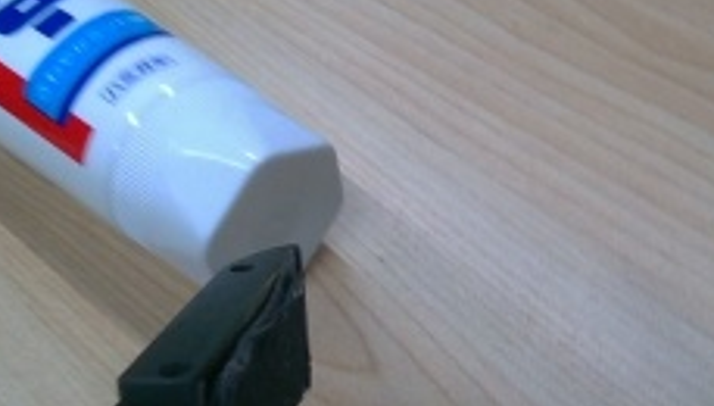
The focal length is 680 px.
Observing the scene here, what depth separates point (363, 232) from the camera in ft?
0.532

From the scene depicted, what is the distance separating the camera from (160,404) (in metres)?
0.066

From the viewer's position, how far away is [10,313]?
0.156 m

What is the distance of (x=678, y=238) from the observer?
0.508ft

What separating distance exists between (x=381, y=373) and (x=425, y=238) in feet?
0.111

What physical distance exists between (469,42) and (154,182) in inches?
4.05

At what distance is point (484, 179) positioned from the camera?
0.550ft

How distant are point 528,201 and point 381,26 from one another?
0.070 m

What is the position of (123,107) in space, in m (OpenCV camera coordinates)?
(-0.042, -0.017, 0.134)

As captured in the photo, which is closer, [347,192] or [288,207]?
[288,207]

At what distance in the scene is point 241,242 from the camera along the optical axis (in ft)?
0.425

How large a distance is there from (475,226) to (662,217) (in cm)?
4.7

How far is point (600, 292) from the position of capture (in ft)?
0.489

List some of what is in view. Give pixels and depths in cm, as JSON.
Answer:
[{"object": "tube", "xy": [76, 82], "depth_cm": 14.0}]

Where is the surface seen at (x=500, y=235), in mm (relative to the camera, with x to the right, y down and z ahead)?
(34, 8, 159)

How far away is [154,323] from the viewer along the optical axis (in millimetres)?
152

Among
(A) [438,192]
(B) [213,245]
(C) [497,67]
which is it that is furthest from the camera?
(C) [497,67]

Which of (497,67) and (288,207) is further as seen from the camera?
(497,67)
